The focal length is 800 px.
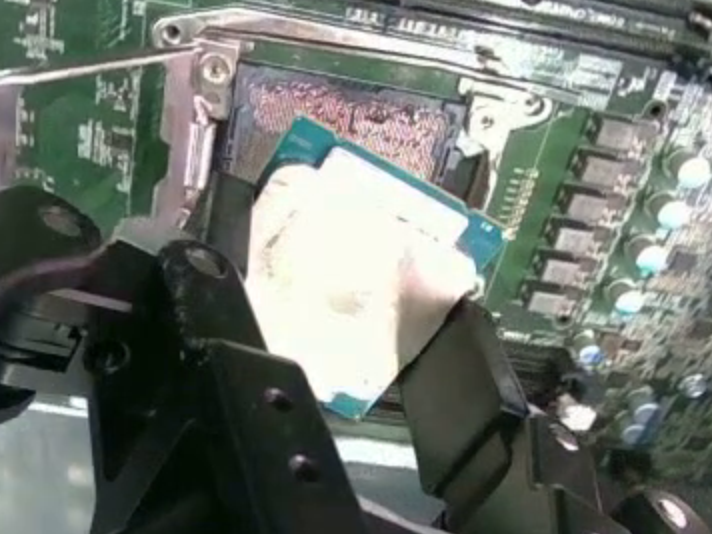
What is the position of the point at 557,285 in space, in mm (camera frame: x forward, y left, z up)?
(238, -58, -6)

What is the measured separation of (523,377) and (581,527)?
0.513ft

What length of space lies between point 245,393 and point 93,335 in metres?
0.04

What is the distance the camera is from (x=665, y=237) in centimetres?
23.5

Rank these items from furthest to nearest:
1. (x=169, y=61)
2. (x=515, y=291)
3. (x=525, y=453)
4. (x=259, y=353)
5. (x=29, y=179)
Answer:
(x=515, y=291) > (x=29, y=179) > (x=169, y=61) > (x=525, y=453) > (x=259, y=353)

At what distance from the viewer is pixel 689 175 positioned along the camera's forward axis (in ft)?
0.71

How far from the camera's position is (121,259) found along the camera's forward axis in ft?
0.38

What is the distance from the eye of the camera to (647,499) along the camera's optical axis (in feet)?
0.39

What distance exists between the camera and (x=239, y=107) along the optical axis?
20.4 cm

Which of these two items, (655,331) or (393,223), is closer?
(393,223)

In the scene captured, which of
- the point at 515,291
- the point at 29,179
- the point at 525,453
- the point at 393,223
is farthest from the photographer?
the point at 515,291

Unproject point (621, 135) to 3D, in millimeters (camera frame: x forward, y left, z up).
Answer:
(212, -68, 34)

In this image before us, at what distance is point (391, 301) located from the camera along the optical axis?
0.15m

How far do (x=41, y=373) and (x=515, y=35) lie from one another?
14.8 centimetres

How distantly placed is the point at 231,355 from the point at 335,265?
56 millimetres

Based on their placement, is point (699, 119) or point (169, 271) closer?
point (169, 271)

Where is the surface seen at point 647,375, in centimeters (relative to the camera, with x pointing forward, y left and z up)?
(26.0, -9.3, -3.5)

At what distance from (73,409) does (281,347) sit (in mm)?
116

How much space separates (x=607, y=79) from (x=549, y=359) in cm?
8.6

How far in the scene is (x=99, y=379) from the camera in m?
0.11

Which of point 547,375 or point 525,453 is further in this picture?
point 547,375

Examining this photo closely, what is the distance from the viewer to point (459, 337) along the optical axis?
14.9cm

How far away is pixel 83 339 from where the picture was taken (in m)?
0.10
